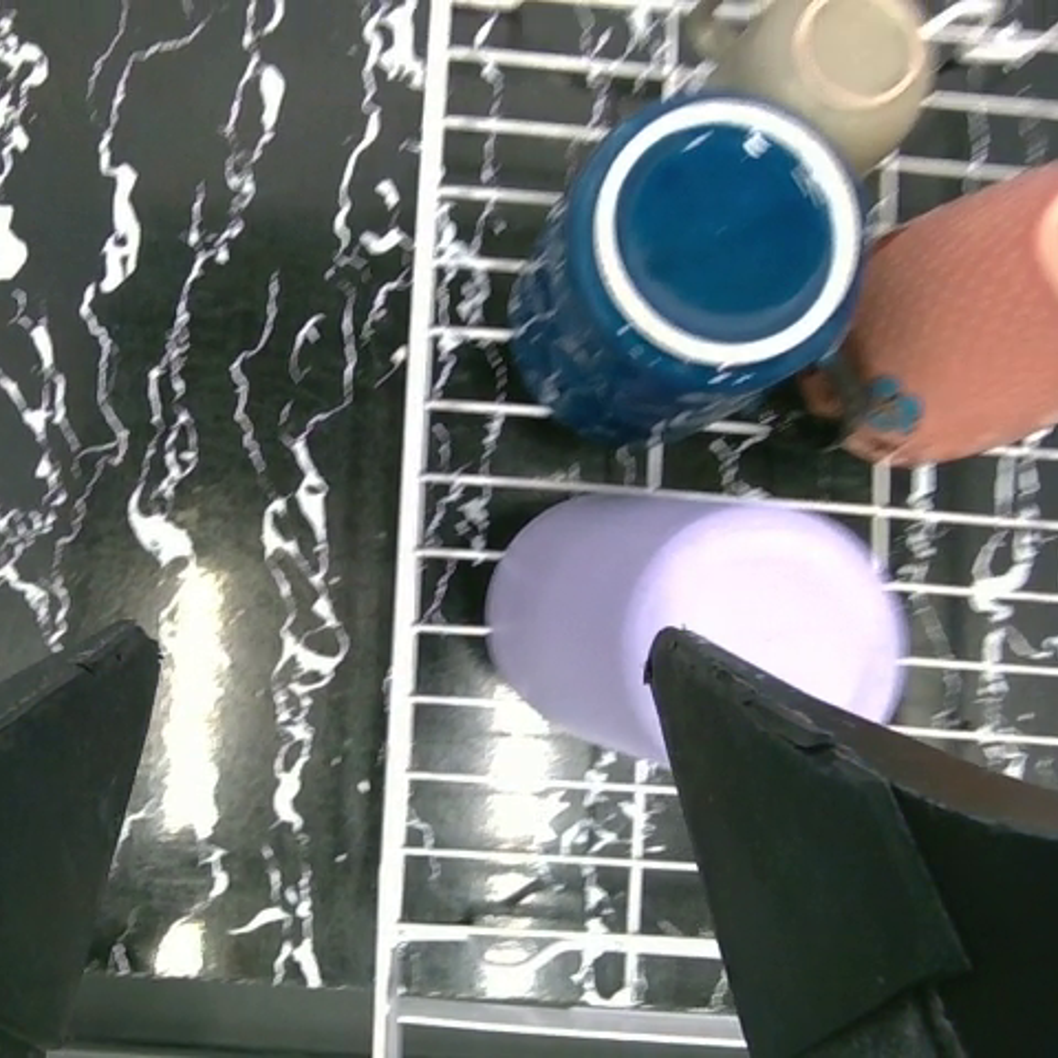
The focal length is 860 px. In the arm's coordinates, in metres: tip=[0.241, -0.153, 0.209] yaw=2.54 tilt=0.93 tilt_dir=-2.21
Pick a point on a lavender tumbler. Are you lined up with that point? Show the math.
Lavender tumbler: at (779, 585)
Going straight down, the gripper lands at: (396, 626)
Gap right in the picture ≈ 0.078 m
Gap up in the picture ≈ 0.012 m
Picture right, in the arm's axes = (cos(yaw), sin(yaw)) = (cos(2.54), sin(2.54)) = (-0.824, 0.566)
Picture up, in the arm's axes = (-sin(yaw), cos(yaw)) = (-0.566, -0.824)
Move = gap right × picture right + gap up × picture up = 0.078 × (-0.824, 0.566) + 0.012 × (-0.566, -0.824) = (-0.071, 0.034) m
Goal = tip + move = (0.241, -0.153) + (-0.071, 0.034) = (0.170, -0.119) m
Length of the move = √((-0.071)² + 0.034²) = 0.079 m
Lined up (within 0.02 m)? 0.079 ≥ 0.02, so no
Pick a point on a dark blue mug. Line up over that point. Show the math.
Dark blue mug: at (691, 281)
Going straight down, the gripper lands at: (396, 626)
Gap right in the picture ≈ 0.075 m
Gap up in the picture ≈ 0.092 m
Picture right, in the arm's axes = (cos(yaw), sin(yaw)) = (cos(2.54), sin(2.54)) = (-0.824, 0.566)
Picture up, in the arm's axes = (-sin(yaw), cos(yaw)) = (-0.566, -0.824)
Move = gap right × picture right + gap up × picture up = 0.075 × (-0.824, 0.566) + 0.092 × (-0.566, -0.824) = (-0.114, -0.033) m
Goal = tip + move = (0.241, -0.153) + (-0.114, -0.033) = (0.127, -0.186) m
Length of the move = √((-0.114)² + (-0.033)²) = 0.119 m
Lined up before the move (within 0.02 m)? 0.119 ≥ 0.02, so no
